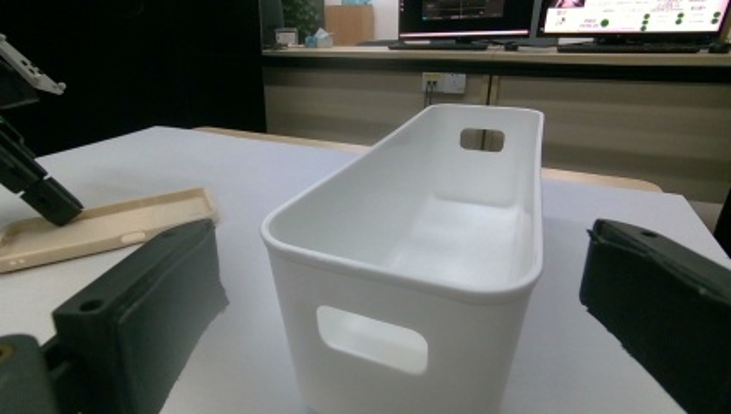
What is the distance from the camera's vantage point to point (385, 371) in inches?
5.40

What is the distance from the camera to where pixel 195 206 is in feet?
1.239

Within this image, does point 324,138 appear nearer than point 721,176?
No

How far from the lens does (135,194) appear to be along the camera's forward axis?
41.3 centimetres

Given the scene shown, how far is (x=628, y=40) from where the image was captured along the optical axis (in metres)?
1.437

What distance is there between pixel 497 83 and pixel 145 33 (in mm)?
1376

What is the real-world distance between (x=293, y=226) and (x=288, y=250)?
3.6 centimetres

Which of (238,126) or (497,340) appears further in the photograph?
(238,126)

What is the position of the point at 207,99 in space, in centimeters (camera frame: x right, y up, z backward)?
(-64.8, 44.8, -154.6)

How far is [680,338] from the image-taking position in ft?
0.245

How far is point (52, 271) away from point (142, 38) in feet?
4.945

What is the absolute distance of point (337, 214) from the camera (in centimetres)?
19.6

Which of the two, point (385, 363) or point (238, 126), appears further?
point (238, 126)

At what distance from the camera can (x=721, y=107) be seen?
1195mm

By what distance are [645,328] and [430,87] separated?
1509 mm

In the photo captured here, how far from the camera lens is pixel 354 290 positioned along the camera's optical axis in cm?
12.2

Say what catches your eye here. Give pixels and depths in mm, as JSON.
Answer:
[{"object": "case", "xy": [112, 225], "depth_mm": 347}]

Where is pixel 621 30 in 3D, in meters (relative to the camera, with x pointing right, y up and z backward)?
(0.994, 0.683, -1.431)
